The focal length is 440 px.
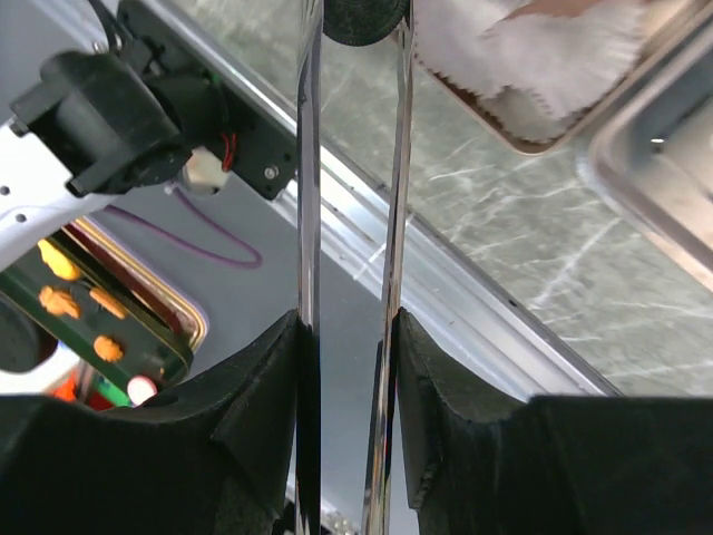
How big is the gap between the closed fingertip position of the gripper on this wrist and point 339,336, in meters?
0.343

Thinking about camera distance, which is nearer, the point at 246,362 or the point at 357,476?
the point at 246,362

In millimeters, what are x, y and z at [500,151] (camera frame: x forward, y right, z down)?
(320, 99, -84)

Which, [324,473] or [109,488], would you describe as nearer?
[109,488]

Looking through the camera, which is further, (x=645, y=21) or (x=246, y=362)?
(x=645, y=21)

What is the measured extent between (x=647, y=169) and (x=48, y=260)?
620 mm

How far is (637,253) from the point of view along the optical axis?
1.051 feet

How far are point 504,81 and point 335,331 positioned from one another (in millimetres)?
315

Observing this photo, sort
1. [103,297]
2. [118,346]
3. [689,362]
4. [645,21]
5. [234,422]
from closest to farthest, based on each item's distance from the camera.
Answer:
[234,422] → [645,21] → [689,362] → [103,297] → [118,346]

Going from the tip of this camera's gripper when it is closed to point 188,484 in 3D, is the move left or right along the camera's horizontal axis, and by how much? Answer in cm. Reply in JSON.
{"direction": "left", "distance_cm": 1.9}

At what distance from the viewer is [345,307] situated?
1.508 ft

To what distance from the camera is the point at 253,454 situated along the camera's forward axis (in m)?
0.084

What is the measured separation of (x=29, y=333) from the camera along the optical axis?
0.819 m

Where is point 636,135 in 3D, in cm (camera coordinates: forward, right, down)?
(28.1, 17.6, -8.4)

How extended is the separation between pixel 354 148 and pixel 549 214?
163 mm

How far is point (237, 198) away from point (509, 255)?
0.871 feet

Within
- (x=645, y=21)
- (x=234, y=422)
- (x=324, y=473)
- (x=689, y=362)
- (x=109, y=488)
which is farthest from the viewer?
(x=324, y=473)

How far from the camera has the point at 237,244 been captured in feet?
1.551

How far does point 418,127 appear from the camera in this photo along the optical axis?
0.334m

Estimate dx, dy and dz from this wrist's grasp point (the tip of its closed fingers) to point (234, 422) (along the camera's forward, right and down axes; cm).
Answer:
(-7.7, -1.6, 0.8)

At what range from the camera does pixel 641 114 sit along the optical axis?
27.4 centimetres

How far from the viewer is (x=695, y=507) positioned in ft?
0.095

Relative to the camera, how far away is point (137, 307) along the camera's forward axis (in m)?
0.536

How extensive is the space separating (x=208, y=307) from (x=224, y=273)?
67mm

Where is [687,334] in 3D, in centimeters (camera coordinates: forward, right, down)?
(33.8, 25.2, 5.4)

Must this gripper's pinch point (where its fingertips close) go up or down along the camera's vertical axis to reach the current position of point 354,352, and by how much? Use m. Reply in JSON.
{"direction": "down", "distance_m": 0.079}

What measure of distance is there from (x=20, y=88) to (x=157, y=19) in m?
0.237
